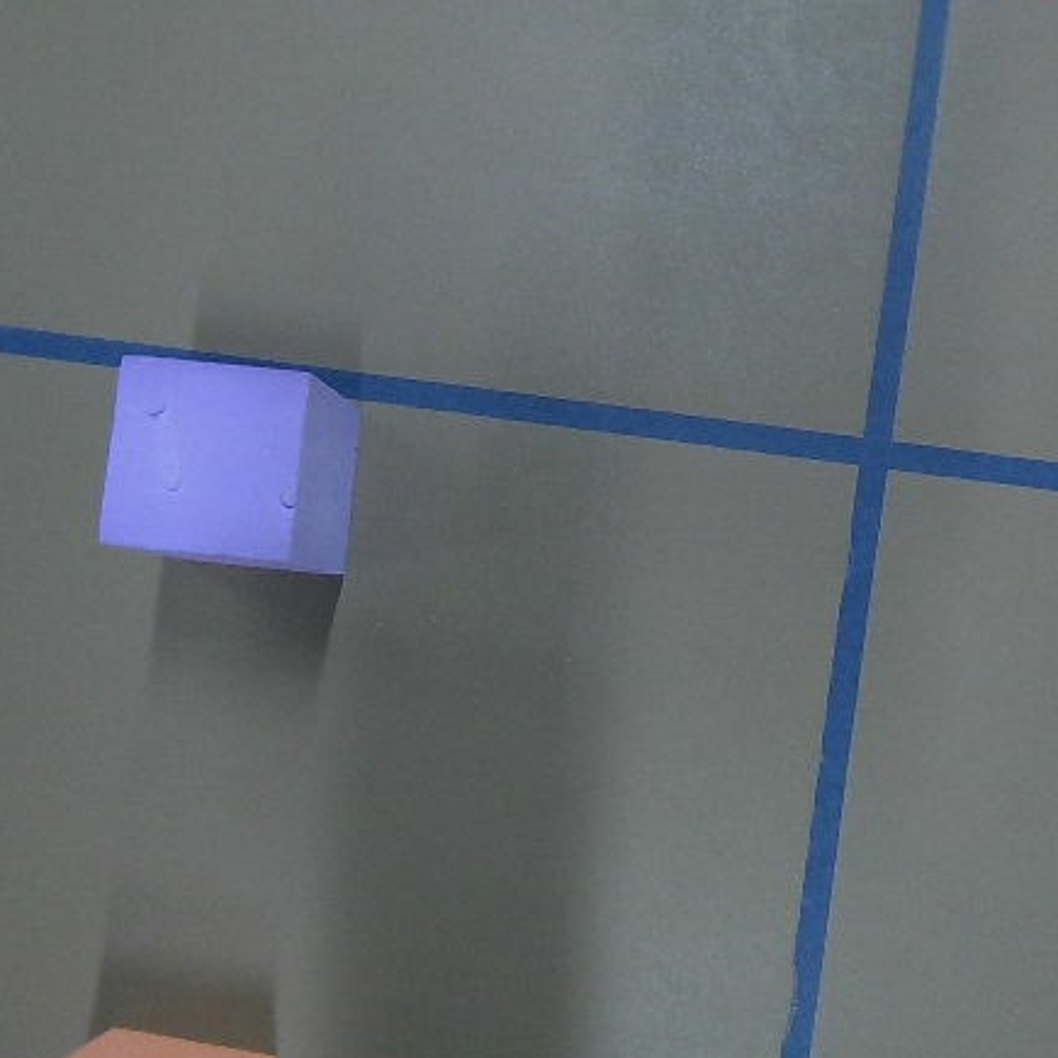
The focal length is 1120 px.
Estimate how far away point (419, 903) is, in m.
0.40
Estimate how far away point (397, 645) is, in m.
0.40
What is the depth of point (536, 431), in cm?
40.4
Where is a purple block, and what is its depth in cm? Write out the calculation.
Position in the image: (229, 456)
Edges: (111, 450), (352, 477)
Size in pixels = √((352 − 111)² + (477 − 450)²) = 243 px
Physical size ≈ 7.9 cm
Distance from the camera = focal length × physical size ÷ size in pixels = 1120 × 7.9 ÷ 243 = 36.4 cm
